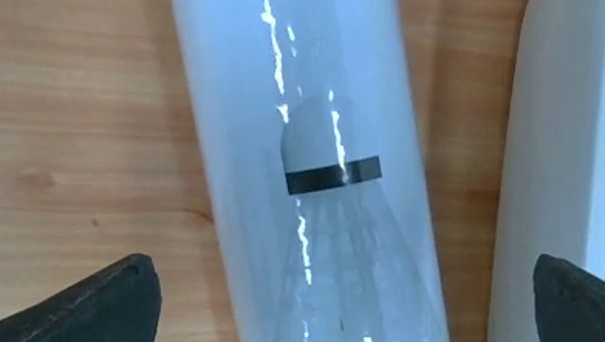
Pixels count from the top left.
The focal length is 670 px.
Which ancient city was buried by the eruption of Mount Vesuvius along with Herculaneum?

Pompeii

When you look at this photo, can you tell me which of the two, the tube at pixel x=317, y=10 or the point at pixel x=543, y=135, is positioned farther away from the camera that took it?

the point at pixel x=543, y=135

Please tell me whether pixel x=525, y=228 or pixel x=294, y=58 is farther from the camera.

pixel x=525, y=228

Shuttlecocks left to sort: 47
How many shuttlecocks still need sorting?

47 shuttlecocks

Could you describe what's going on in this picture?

A shuttlecock with a dark band around its base sits inside a translucent plastic tube lying on a wooden surface. Two dark gripper fingers show at the lower corners, and part of a smooth white object is visible on the right.

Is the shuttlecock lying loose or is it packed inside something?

Packed inside something

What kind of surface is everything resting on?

A light brown wooden surface

